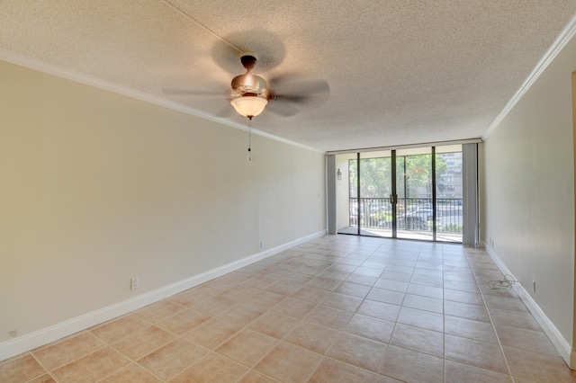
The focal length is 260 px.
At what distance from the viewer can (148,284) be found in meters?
2.93

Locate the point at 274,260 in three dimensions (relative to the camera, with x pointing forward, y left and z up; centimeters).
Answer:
(465, 25, -124)

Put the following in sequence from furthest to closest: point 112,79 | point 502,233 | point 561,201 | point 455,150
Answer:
point 455,150, point 502,233, point 112,79, point 561,201

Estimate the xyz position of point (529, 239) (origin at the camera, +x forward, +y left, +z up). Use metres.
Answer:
(2.67, -2.50, -0.50)

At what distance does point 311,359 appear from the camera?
1973 mm

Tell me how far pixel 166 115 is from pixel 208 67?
119cm

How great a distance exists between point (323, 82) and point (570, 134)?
179 cm

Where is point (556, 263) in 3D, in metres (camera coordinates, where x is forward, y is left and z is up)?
(2.05, -2.13, -0.58)

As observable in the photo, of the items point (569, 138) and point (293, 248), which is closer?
point (569, 138)

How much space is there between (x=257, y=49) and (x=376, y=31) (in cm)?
85

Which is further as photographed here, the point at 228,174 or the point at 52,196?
the point at 228,174

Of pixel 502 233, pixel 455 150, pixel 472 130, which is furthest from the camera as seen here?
pixel 455 150

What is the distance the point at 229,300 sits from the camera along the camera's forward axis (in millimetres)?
3010

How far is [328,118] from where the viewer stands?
12.5 feet

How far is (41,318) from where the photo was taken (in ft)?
7.11

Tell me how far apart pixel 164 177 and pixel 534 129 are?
3.93 m

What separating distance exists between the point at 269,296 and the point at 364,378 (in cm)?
156

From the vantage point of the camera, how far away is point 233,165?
13.3 ft

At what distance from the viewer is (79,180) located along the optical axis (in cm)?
239

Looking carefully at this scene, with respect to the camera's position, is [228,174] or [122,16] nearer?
[122,16]

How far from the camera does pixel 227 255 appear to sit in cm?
397

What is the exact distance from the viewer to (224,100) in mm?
3025

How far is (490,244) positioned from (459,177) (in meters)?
1.68
